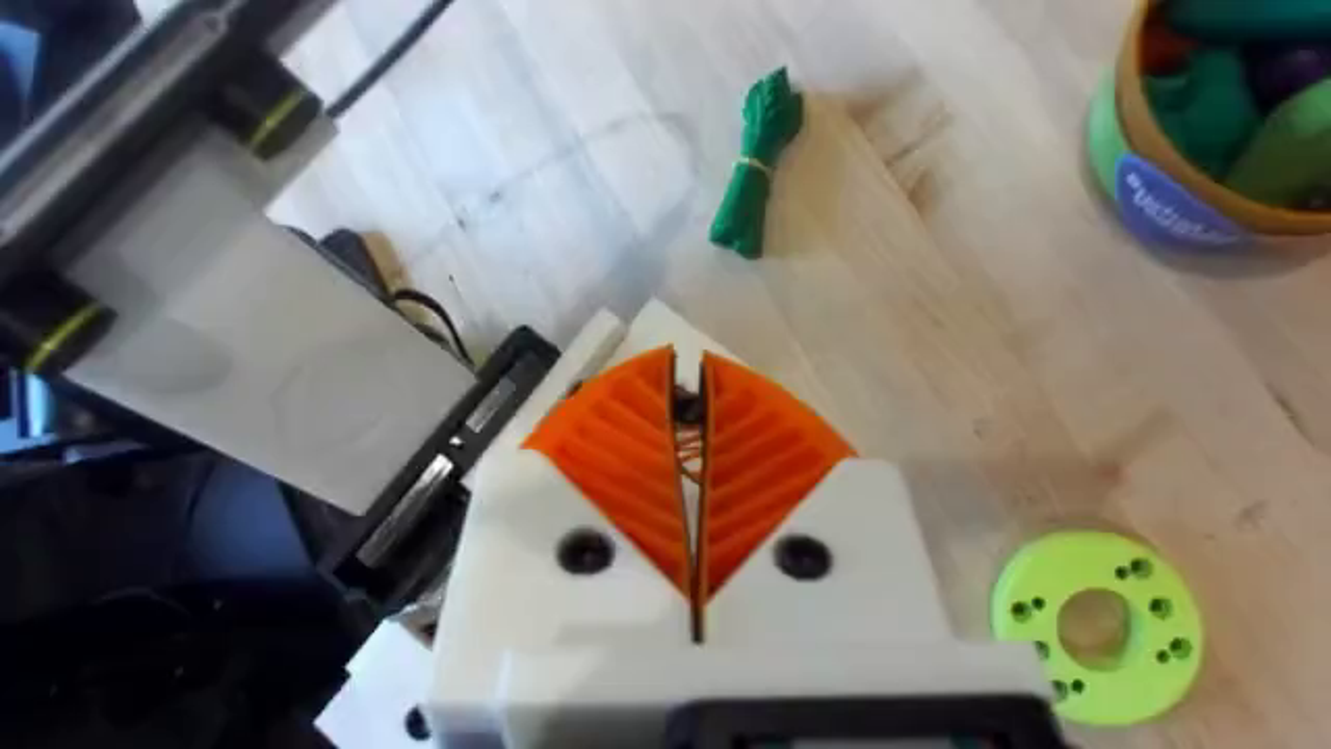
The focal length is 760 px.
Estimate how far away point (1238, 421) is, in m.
0.37
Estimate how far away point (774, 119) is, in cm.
41.5
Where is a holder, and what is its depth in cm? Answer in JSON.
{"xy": [209, 342], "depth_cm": 18.4}
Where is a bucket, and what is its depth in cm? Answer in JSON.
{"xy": [1194, 198], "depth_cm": 30.8}
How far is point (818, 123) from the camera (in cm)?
42.8
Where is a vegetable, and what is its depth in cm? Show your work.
Pixel: (753, 155)
Edge pixels: (736, 251), (784, 68)
Span in the image = √((784 − 736)² + (251 − 68)²) = 189 px
Actual span ≈ 10.3 cm
Depth = focal length × actual span / span in the image = 760 × 10.3 / 189 = 41.4 cm
